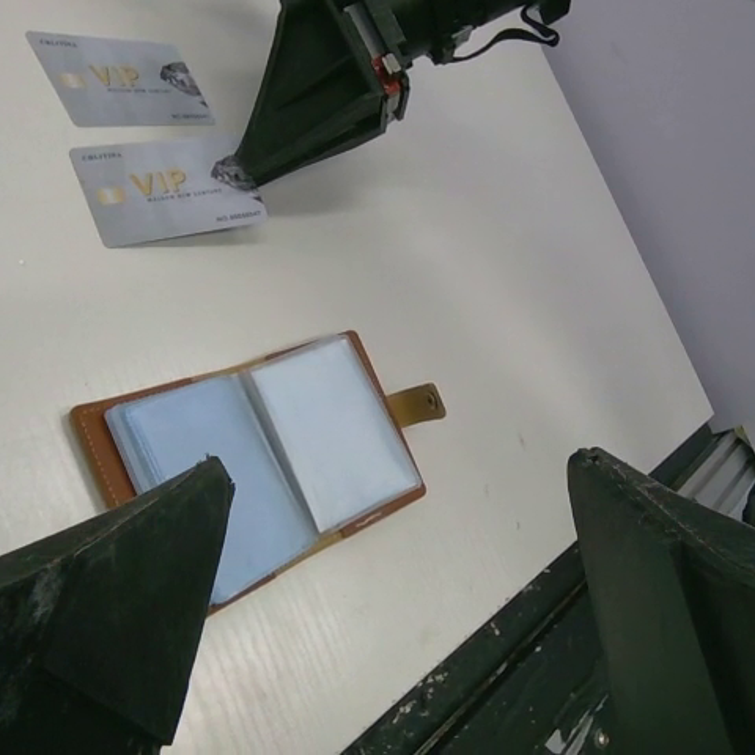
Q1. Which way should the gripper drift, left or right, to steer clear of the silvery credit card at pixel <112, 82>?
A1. right

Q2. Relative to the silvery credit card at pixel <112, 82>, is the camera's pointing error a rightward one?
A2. yes

